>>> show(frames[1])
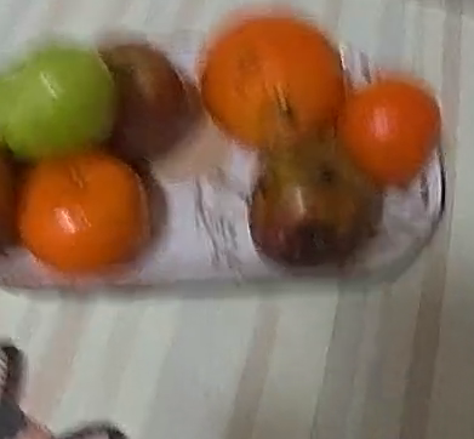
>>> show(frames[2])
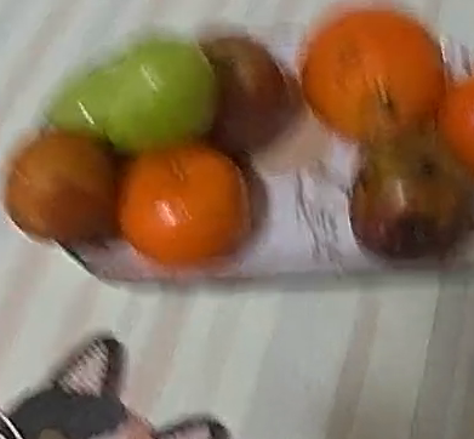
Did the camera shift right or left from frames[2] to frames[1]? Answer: right
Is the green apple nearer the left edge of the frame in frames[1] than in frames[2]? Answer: yes
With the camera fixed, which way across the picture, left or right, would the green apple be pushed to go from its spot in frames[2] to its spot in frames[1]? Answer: left
